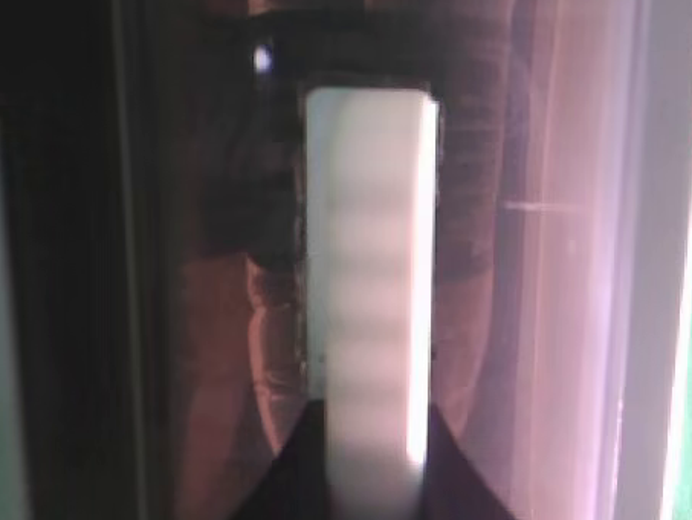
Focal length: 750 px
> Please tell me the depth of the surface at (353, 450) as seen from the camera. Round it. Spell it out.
nine centimetres
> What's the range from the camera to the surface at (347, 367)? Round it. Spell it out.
ten centimetres
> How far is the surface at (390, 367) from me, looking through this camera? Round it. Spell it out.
ten centimetres
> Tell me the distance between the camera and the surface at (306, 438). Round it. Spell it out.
ten centimetres
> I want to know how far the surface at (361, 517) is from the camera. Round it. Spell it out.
nine centimetres
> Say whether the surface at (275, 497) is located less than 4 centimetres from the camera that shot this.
nope
